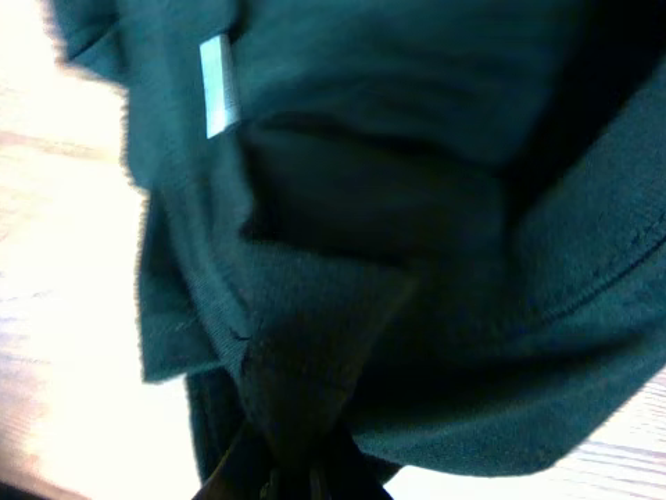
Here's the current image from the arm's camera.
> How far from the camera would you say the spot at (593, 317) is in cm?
15.6 cm.
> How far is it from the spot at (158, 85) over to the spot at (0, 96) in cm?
11.1 cm.
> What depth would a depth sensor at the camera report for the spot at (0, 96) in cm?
21.9 cm.
